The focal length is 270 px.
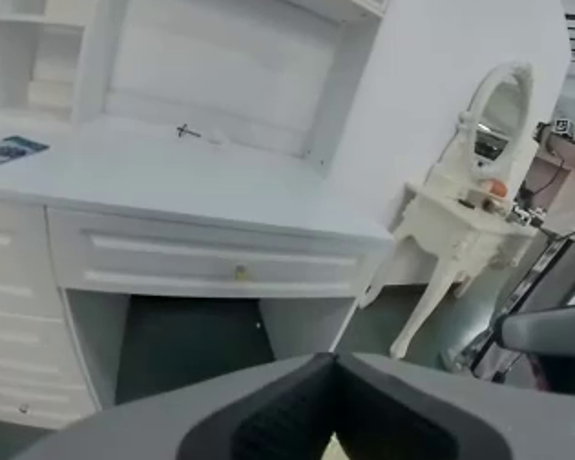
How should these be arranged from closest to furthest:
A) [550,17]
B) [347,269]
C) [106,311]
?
1. [347,269]
2. [106,311]
3. [550,17]

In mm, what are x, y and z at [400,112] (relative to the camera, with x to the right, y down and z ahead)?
(450, -486, 1008)

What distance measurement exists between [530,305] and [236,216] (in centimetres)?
113.4

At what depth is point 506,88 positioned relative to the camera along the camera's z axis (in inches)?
42.90

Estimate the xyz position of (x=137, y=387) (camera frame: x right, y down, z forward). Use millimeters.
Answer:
(-508, 515, 813)

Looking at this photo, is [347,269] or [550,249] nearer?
[347,269]

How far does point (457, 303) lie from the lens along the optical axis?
1.69 m

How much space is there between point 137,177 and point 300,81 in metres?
0.65

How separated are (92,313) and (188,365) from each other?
0.49 metres

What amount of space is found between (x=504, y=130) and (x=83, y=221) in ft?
6.04

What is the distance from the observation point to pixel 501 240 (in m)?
0.97

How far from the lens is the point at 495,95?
1.10 m

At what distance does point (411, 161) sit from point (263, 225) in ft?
3.25

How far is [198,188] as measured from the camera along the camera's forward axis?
0.47 metres

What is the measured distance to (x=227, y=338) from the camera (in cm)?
109.4

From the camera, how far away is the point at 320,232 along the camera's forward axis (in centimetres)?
46.5

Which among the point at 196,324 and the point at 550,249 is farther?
the point at 196,324

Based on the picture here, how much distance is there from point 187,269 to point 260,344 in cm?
79.4

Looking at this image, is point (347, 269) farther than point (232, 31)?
No

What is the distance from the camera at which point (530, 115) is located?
1.15 metres

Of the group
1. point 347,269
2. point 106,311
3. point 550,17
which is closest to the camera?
point 347,269

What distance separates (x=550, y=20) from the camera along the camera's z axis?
91.9cm

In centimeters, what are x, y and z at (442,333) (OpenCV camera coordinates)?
(88.4, 61.2, 138.9)
